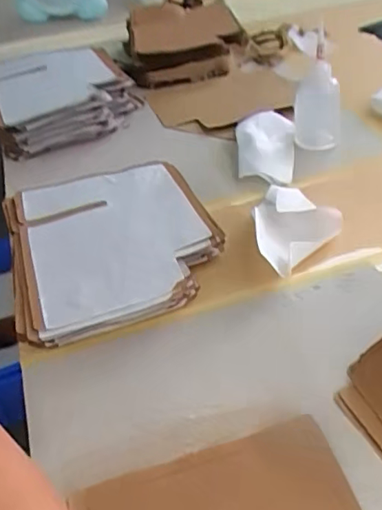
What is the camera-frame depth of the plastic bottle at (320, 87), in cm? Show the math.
Edges: (320, 24), (320, 150)
Physical span across the view ≈ 17.9 cm
Span in the image = 150 - 24 = 126 px
Focal length ≈ 530 px
Distance = focal length * physical span / span in the image = 530 * 17.9 / 126 = 75.3 cm
